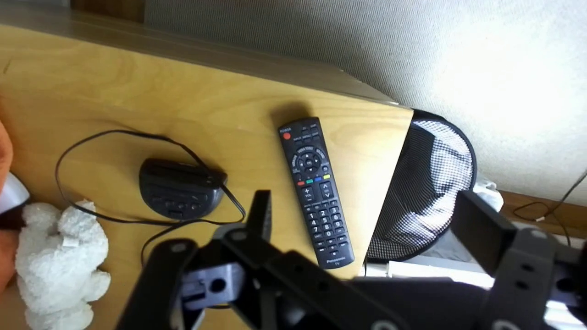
What's the remote control at pixel (316, 192)'s width? Tell me briefly. Approximately 49 millimeters.
How far from the camera would you say the remote control at pixel (316, 192) is? Tell me briefly. 414 millimeters.
